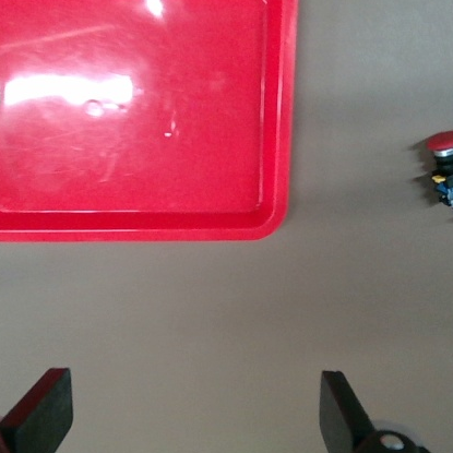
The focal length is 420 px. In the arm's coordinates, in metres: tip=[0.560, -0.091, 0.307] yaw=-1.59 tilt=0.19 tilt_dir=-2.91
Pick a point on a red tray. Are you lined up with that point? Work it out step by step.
Red tray: at (116, 223)
Where the gripper would land: (199, 219)
Gap right in the picture ≈ -0.088 m
Gap up in the picture ≈ 0.000 m
Picture right, in the arm's axes = (cos(yaw), sin(yaw)) = (cos(-1.59), sin(-1.59)) = (-0.019, -1.000)
Picture up, in the arm's axes = (-sin(yaw), cos(yaw)) = (1.000, -0.019)
Move = gap right · picture right + gap up · picture up = -0.088 · (-0.019, -1.000) + 0.000 · (1.000, -0.019) = (0.002, 0.088) m
Goal = tip + move = (0.560, -0.091) + (0.002, 0.088) = (0.562, -0.003) m
Length of the move = √(0.002² + 0.088²) = 0.088 m
Lined up (within 0.02 m)? 0.088 ≥ 0.02, so no
